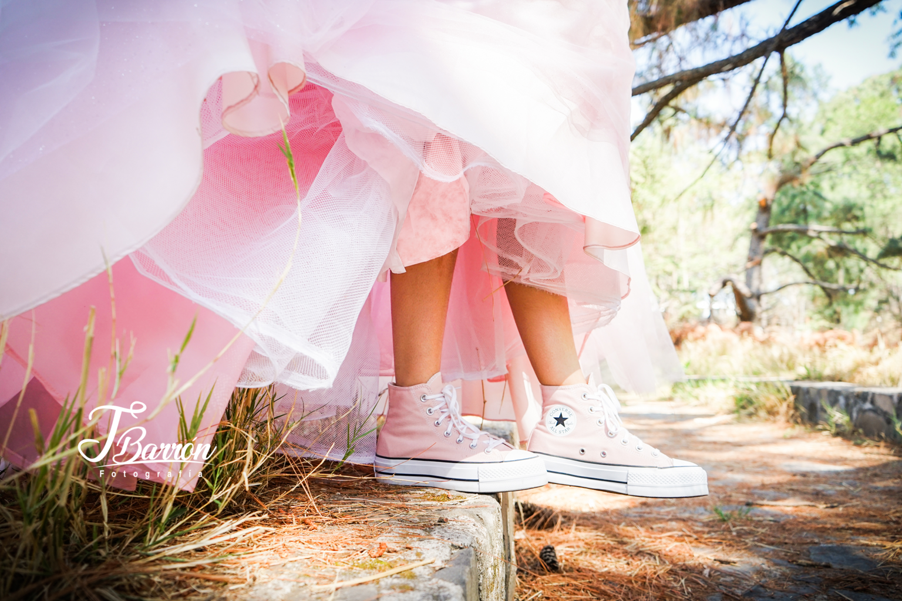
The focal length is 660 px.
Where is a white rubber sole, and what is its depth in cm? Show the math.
Pixel: (629, 476)
Endpoints: (546, 468), (706, 484)
Apparent size = sqrt((706 - 546)^2 + (484 - 468)^2) = 161 px
Real size: about 22.0 cm
Depth = focal length * real size / apparent size = 660 * 22.0 / 161 = 90.2 cm
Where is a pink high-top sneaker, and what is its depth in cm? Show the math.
Pixel: (604, 447)
Endpoints: (543, 414), (702, 496)
Apparent size = sqrt((702 - 543)^2 + (496 - 414)^2) = 179 px
Real size: about 25.1 cm
Depth = focal length * real size / apparent size = 660 * 25.1 / 179 = 92.5 cm
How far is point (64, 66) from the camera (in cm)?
62.5
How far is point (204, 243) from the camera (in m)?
0.715
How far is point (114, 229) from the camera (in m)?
0.608
